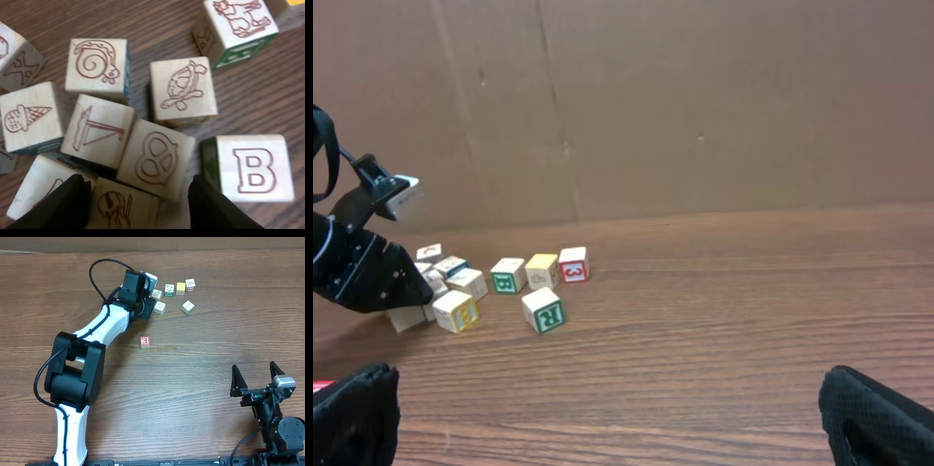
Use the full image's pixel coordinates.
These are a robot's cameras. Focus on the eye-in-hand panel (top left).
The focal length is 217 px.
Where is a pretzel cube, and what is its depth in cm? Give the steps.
Position in the image: (155, 159)
Edge pixels: (126, 148), (188, 170)
Span in the image = √((188 − 126)² + (170 − 148)²) = 66 px
Actual span ≈ 3.0 cm
Depth = focal length × actual span / span in the image = 217 × 3.0 / 66 = 9.9 cm
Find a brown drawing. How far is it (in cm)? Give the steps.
Position in the image: (117, 206)
Edge pixels: (98, 210), (129, 210)
Span in the image = 129 − 98 = 31 px
Actual span ≈ 1.3 cm
Depth = focal length × actual span / span in the image = 217 × 1.3 / 31 = 9.1 cm
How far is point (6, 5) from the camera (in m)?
0.160
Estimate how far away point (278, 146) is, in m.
0.096
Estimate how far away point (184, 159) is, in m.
0.098
